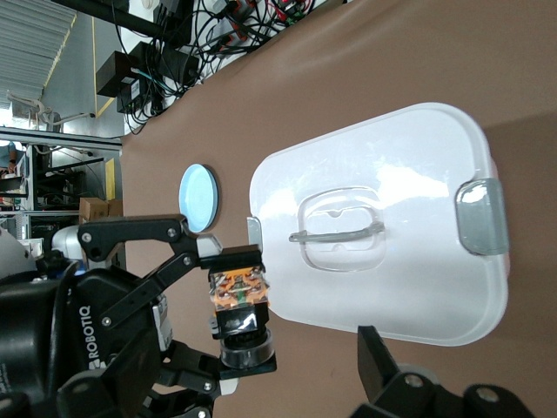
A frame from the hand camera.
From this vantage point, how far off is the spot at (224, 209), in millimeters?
About 838 mm.
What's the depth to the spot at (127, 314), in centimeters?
Its depth is about 20.6 cm.
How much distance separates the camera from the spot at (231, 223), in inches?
Roughly 32.3 in from the viewpoint.
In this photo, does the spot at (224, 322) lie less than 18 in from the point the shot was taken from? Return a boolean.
true
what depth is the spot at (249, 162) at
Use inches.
The depth is 30.1 in.
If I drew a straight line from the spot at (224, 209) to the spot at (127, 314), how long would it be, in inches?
Roughly 25.1 in in a straight line.
